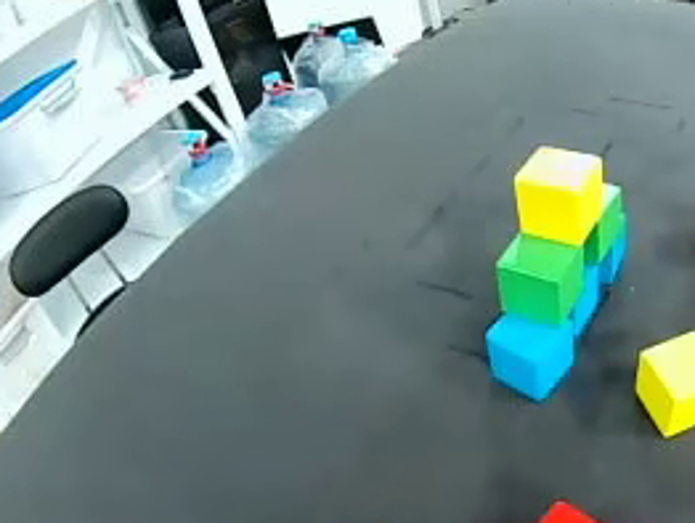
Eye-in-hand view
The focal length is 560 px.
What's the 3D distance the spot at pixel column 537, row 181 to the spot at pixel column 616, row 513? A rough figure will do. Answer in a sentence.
The 3D distance between the spot at pixel column 537, row 181 and the spot at pixel column 616, row 513 comes to 144 millimeters.
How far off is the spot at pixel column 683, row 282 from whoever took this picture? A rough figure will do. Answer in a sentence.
From the lens, the spot at pixel column 683, row 282 is about 270 millimeters away.
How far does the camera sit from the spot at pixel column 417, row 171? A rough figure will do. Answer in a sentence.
The spot at pixel column 417, row 171 is at a depth of 433 millimeters.
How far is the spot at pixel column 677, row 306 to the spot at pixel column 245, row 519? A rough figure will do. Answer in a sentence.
The Euclidean distance from the spot at pixel column 677, row 306 to the spot at pixel column 245, row 519 measures 249 millimeters.
